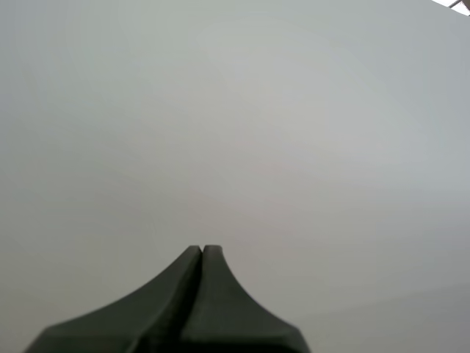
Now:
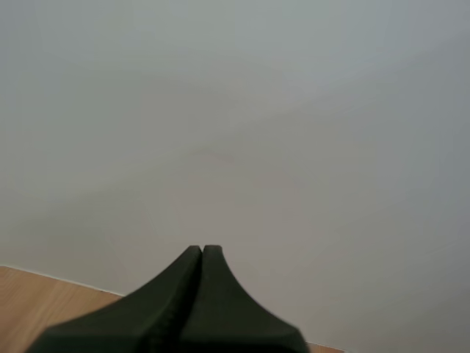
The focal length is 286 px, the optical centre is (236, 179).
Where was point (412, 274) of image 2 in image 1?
out of view
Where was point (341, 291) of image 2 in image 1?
out of view
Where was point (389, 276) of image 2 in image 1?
out of view
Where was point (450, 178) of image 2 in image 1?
out of view
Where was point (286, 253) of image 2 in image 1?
out of view
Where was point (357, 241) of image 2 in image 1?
out of view
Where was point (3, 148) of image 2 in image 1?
out of view
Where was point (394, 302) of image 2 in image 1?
out of view
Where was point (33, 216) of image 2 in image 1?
out of view
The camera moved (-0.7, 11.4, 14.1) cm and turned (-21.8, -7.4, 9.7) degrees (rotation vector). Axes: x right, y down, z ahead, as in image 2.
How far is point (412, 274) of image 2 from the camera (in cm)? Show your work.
Match in image 1: out of view, so can't triangulate
Estimated depth ≈ 33.2 cm
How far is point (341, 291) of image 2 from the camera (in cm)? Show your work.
Match in image 1: out of view, so can't triangulate
Estimated depth ≈ 36.0 cm
